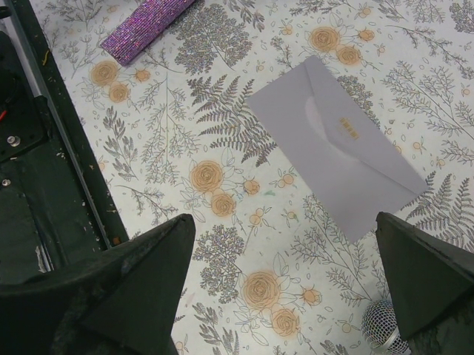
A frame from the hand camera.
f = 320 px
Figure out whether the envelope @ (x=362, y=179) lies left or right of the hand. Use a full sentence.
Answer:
With respect to the fingers, the envelope is located on the right.
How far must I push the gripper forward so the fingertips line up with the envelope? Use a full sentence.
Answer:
Depth-wise, along the approach, the envelope lies in front of the fingers by 6.2 in.
